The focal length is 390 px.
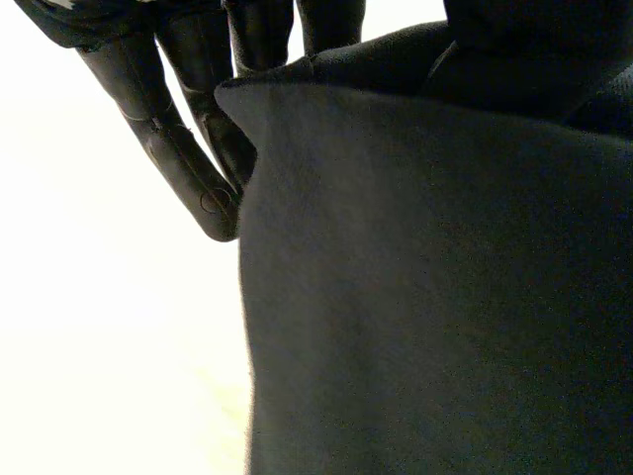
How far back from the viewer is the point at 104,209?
15.79 inches

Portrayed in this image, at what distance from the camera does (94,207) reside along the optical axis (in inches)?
15.67
